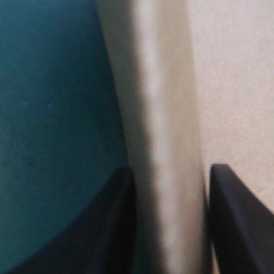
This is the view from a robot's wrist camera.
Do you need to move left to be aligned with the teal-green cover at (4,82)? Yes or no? Yes
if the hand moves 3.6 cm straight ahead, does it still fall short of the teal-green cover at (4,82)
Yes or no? Yes
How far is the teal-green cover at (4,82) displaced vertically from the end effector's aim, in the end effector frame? It's 1.9 cm up.
